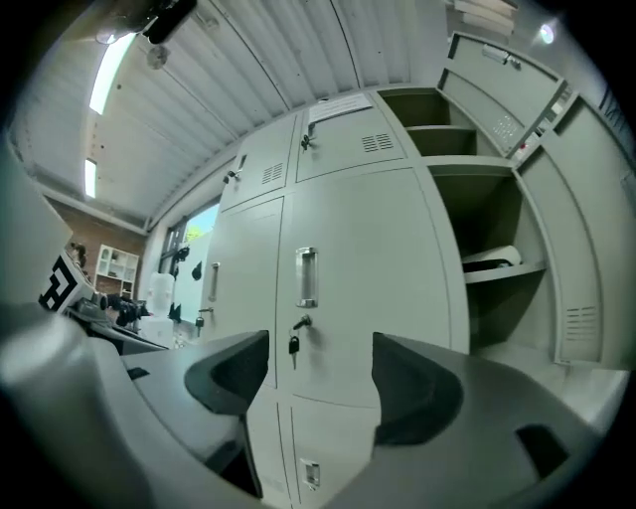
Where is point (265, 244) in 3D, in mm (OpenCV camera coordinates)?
(-115, -30, 326)

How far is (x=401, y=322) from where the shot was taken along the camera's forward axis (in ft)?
0.63

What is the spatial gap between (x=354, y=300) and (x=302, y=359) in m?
0.14

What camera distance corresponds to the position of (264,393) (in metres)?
0.23

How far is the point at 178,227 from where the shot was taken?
254.3cm

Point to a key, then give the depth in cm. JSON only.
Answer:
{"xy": [295, 343], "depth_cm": 22.2}

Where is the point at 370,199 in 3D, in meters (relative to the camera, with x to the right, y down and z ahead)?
(0.099, -0.109, 0.263)

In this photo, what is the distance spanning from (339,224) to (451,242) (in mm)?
194

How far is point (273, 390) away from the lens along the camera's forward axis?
0.23 metres

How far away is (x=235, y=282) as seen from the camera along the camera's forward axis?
334 millimetres

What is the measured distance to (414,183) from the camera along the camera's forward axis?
23.8cm

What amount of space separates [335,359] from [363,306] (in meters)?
0.10

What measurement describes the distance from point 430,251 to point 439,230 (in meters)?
0.04

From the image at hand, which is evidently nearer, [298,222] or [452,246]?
[452,246]

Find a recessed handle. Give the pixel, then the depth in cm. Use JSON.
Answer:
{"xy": [305, 277], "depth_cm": 26.8}

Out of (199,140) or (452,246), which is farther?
(199,140)

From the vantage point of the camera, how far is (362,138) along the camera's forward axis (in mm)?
314

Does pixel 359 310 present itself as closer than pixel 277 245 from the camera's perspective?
Yes

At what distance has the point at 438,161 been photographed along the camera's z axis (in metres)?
0.23
